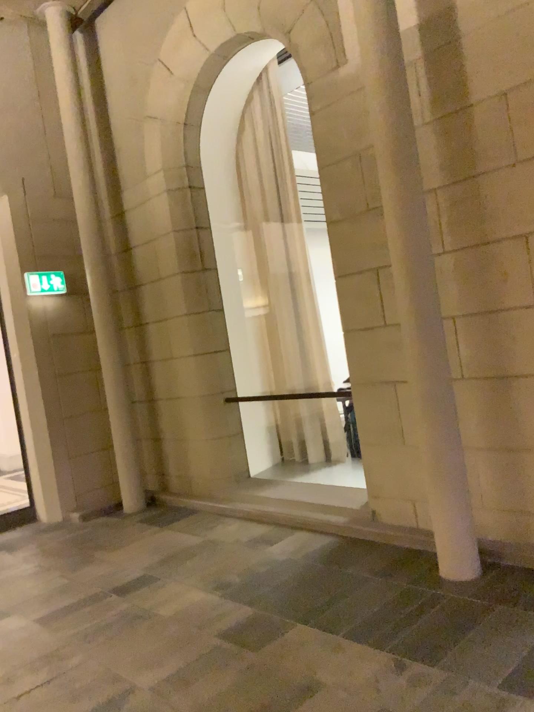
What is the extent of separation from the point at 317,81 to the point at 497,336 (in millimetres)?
2173

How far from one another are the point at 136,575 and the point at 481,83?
363cm

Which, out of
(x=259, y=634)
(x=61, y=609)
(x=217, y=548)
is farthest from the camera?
(x=217, y=548)

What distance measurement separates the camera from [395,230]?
315 cm

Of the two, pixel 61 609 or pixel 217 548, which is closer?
pixel 61 609

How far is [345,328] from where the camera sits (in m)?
4.27

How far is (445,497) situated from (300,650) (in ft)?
3.50

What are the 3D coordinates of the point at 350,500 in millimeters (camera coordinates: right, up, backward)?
(643, -1157, -4504)

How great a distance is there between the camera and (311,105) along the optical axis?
420cm

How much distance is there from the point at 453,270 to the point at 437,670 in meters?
2.18

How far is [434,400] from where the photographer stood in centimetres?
309

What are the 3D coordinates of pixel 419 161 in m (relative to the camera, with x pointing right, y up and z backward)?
(0.84, 1.02, -3.23)

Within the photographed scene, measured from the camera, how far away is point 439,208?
3.55 metres

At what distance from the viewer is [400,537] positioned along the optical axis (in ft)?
12.3

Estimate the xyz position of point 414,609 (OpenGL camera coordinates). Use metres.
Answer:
(0.72, -1.26, -2.87)

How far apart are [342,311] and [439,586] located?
1928 mm

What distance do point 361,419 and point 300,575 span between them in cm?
121

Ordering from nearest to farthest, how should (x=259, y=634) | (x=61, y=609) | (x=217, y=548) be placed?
(x=259, y=634)
(x=61, y=609)
(x=217, y=548)

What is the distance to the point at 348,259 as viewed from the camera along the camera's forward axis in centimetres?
412

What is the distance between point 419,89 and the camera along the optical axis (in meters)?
3.54

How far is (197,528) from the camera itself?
464 cm

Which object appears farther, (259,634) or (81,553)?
(81,553)
